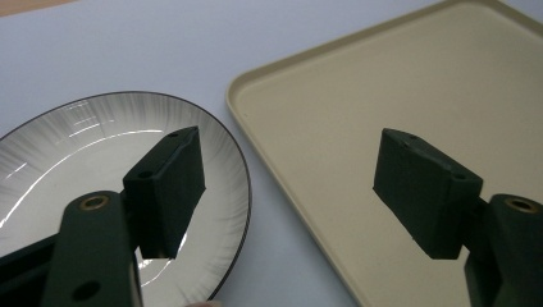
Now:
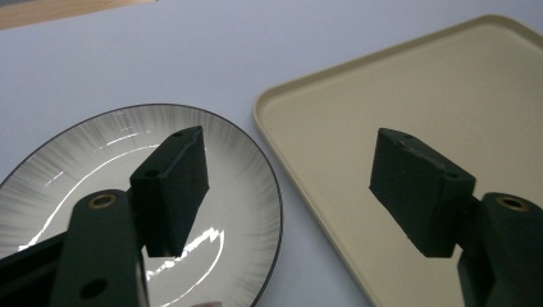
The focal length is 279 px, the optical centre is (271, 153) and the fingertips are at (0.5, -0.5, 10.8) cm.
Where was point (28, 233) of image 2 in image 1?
out of view
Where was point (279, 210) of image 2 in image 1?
[248, 193]
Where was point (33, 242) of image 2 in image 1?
out of view
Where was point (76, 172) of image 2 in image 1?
[41, 163]
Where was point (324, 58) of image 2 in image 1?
[301, 41]
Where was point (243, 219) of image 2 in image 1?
[214, 204]
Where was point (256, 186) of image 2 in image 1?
[226, 171]
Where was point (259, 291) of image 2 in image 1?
[225, 273]
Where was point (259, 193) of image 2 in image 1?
[229, 178]
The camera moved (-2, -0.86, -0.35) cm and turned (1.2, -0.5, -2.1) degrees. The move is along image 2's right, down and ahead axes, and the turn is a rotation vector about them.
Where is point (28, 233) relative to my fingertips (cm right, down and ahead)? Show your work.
Match in image 1: out of view, so can't triangulate
Depth by eye ≈ 18.0 cm
Right of the camera ≈ -15.9 cm
Down from the camera ≈ 5.2 cm
Offset = (right, down, depth) − fingertips = (-15.9, 5.2, 18.0) − (0.5, -0.5, 10.8) = (-16.4, 5.7, 7.2) cm
Is that point where the fingertips would close? no
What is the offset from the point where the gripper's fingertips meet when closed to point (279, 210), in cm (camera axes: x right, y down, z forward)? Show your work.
Match in image 1: (248, 193)
Lens distortion: small
Without the rotation = (248, 193) rotated by (-1.2, 0.5, 2.1) degrees = (249, 198)
Shift in x = 249 − 279 = -30 px
Pixels from centre = 249 − 271 = -22 px
Depth = (focal length × move right − pixels from centre × move ahead) / shift = (279 × (-2) − (-22) × (-0.35)) / (-30) = (-558 − 7.7) / (-30) = -565.7 / (-30) = 18.9 cm
Right of the camera = (x − centre x) × depth / focal length = (279 − 271) × 18.9 / 279 = 0.5 cm
Down from the camera = (y − centre y) × depth / focal length = (210 − 153) × 18.9 / 279 = 3.9 cm
Offset = (right, down, depth) − fingertips = (0.5, 3.9, 18.9) − (0.5, -0.5, 10.8) = (0.0, 4.4, 8.1) cm
Is that point where the fingertips would close? no
